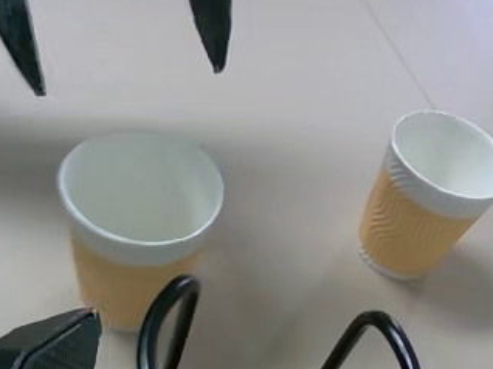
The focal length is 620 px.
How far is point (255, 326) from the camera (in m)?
0.347
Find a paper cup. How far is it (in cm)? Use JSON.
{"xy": [445, 171], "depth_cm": 38.0}
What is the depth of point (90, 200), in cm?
29.1
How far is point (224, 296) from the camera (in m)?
0.354
